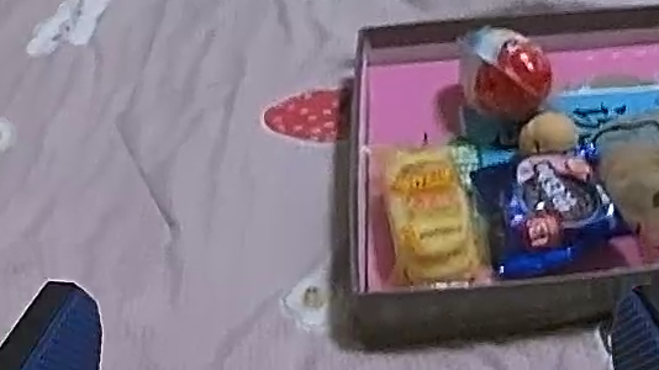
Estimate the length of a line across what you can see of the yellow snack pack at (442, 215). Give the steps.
True size ~ 4.2 cm
Edges: (389, 224), (474, 210)
Size in the image = sqrt((474 - 389)**2 + (224 - 210)**2) = 86 px
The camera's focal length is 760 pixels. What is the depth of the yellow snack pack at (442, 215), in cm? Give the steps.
Depth = focal length * true size / size in the image = 760 * 4.2 / 86 = 37.1 cm
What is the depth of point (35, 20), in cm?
61.3
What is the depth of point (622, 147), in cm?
38.1
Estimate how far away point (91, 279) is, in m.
0.374
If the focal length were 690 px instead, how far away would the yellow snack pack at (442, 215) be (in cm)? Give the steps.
Depth = focal length * true size / size in the image = 690 * 4.2 / 86 = 33.7 cm
